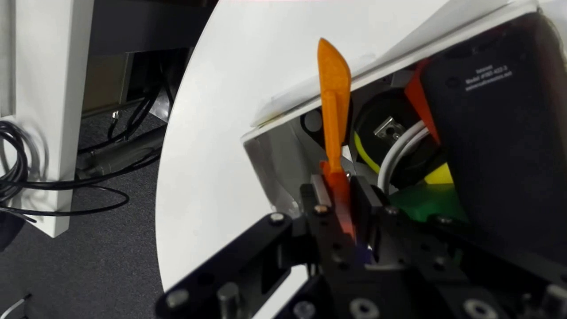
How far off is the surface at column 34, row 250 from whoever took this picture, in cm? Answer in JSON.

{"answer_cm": 205.3}

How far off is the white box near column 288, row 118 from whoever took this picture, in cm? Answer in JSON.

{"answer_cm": 19.6}

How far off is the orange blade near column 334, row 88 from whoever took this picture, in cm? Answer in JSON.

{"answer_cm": 15.6}

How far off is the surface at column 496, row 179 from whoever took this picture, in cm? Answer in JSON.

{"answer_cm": 15.8}

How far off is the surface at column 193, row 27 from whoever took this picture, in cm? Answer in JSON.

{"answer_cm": 58.4}

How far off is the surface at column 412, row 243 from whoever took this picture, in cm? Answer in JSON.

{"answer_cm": 9.8}

